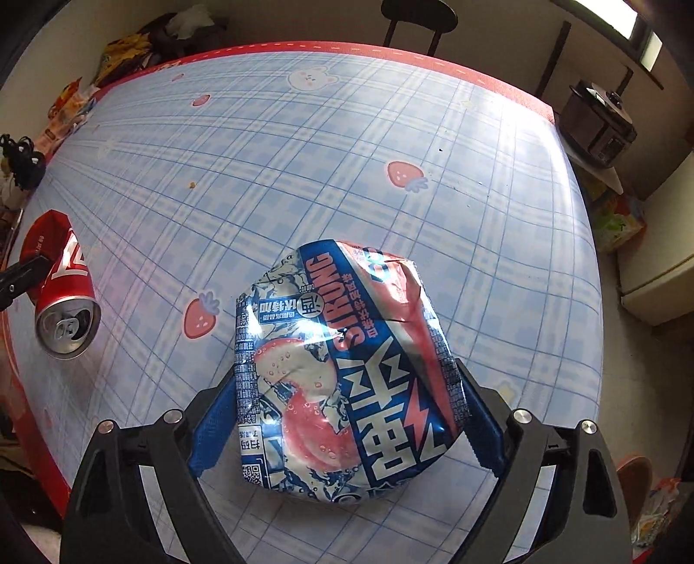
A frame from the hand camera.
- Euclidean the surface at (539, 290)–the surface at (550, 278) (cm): 1.3
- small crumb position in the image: (191, 185)
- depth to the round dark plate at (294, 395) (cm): Not visible
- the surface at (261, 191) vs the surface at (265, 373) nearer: surface at (265, 373)
